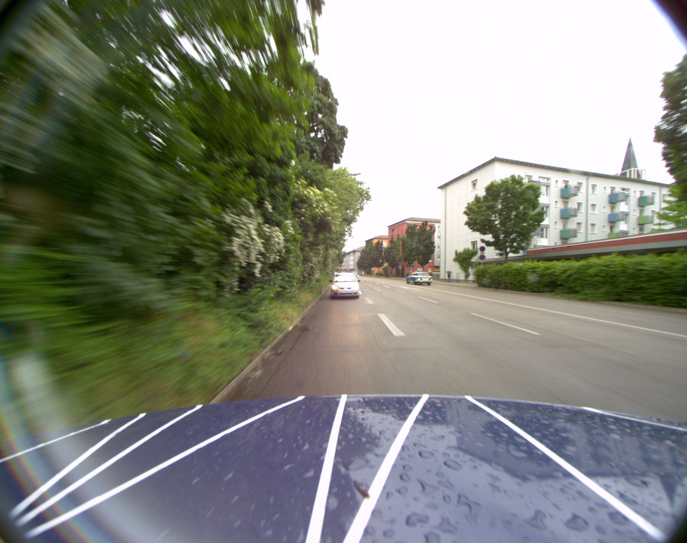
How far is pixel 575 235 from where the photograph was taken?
104 ft

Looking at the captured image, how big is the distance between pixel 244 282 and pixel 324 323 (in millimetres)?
2812

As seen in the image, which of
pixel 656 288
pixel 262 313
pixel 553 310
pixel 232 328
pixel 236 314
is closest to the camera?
pixel 232 328

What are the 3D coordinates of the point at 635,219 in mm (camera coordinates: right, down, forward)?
(43767, -8193, 36309)

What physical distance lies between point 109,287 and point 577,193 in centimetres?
4550

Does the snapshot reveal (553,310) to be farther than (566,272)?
No

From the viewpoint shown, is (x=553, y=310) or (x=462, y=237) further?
(x=462, y=237)

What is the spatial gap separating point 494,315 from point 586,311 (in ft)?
13.6

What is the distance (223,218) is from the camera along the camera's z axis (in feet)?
16.5

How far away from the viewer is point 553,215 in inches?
1255

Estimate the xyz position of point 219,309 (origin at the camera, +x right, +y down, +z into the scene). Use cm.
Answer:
(-251, 70, 483)

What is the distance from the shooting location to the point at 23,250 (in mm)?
1928

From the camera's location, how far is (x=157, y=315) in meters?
2.51

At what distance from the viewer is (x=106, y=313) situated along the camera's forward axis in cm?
215

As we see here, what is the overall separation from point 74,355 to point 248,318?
354 centimetres

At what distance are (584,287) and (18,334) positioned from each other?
66.6 feet

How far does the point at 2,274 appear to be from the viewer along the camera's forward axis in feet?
5.44

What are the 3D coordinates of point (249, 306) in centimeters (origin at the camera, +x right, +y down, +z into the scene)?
(-221, 75, 558)

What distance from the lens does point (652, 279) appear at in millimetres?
10887

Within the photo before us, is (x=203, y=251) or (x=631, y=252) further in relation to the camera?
(x=631, y=252)

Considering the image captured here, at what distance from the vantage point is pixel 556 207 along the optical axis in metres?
31.9

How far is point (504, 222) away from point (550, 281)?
7.14 metres

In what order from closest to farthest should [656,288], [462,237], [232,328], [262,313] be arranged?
[232,328]
[262,313]
[656,288]
[462,237]
